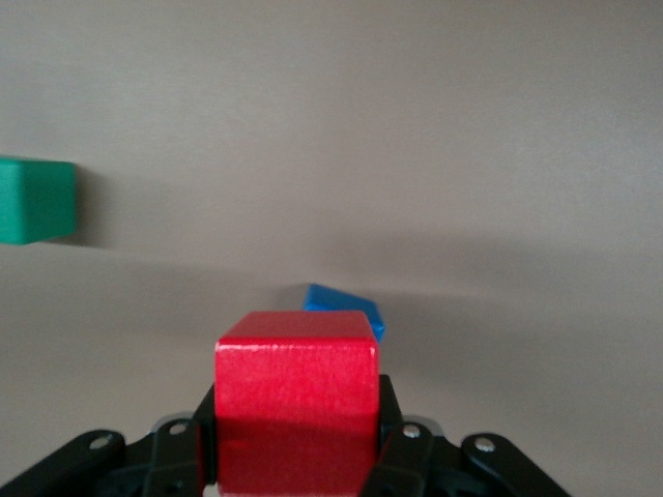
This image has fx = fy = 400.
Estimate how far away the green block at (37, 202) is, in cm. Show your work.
True span ≈ 4.8 cm
Opposite edges: (37, 159), (37, 240)
Span in pixels = 240 - 159 = 81 px
Distance from the camera = focal length * true span / span in pixels = 400 * 4.8 / 81 = 23.7 cm
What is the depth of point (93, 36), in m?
0.252
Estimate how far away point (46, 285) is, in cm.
28.1
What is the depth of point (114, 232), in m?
0.275
